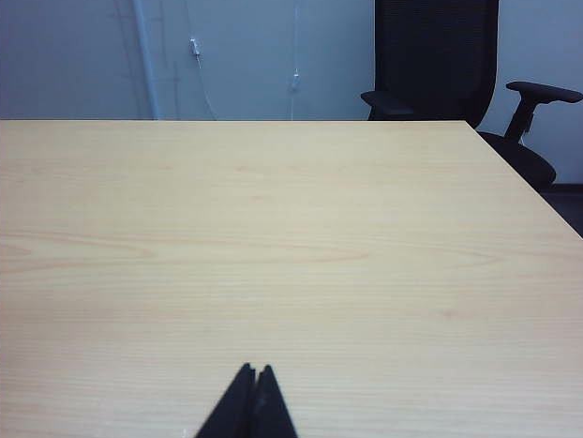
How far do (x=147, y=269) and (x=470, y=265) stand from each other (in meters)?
0.276

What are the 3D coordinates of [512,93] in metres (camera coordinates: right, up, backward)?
(0.905, 0.515, -1.740)

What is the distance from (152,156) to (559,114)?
1891 millimetres

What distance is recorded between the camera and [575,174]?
1.987 metres

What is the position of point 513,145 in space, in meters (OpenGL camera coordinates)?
(0.758, 0.250, -1.452)

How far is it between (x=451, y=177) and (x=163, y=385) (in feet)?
1.311

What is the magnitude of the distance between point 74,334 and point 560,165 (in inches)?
86.48

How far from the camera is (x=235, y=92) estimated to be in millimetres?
1823

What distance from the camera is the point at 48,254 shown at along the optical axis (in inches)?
15.23

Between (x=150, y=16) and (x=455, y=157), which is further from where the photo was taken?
(x=150, y=16)

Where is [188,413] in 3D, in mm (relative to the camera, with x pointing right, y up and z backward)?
(-59, -112, -250)

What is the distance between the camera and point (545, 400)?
25.3 centimetres

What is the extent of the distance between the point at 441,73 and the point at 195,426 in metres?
1.452

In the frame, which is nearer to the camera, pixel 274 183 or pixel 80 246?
pixel 80 246

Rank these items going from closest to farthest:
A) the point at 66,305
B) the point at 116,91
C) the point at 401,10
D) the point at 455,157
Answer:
the point at 66,305
the point at 455,157
the point at 401,10
the point at 116,91

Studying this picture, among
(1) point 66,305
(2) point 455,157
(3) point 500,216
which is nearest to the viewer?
(1) point 66,305

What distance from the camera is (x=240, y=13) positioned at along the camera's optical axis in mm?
1674

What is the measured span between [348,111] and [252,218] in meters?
1.499

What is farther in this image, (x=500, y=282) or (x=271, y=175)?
(x=271, y=175)

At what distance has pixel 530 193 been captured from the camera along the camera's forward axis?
1.566 feet

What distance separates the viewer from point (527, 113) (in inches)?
55.60

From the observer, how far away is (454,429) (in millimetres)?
238

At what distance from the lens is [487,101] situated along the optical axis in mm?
1530
